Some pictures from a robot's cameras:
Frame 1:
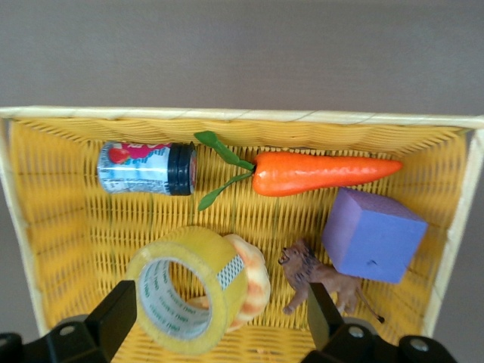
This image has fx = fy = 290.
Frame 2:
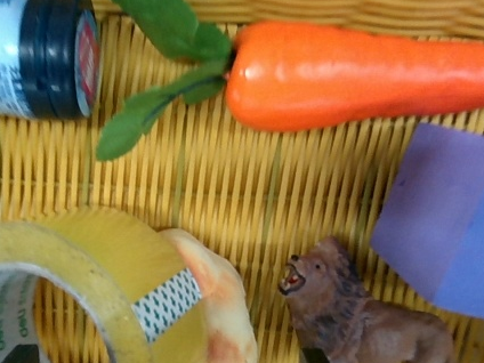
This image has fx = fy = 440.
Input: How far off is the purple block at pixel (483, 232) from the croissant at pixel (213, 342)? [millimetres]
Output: 115mm.
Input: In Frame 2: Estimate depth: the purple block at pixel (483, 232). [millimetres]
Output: 160mm.
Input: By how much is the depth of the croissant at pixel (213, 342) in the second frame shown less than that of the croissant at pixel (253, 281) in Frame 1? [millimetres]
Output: 104mm.
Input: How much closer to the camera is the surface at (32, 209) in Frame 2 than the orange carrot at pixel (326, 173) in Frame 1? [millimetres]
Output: 54mm.
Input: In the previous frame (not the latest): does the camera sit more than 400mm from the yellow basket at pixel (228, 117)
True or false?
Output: False.
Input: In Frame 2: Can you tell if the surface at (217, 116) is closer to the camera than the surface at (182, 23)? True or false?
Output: False.
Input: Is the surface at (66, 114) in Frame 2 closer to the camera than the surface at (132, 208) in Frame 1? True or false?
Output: True.
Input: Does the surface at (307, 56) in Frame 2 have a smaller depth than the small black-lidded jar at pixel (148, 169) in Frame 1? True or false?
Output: True.
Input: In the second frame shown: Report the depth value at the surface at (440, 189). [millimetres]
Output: 178mm.
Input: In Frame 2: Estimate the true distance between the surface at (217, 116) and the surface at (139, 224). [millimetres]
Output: 60mm.
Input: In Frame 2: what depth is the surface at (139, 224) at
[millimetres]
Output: 190mm.
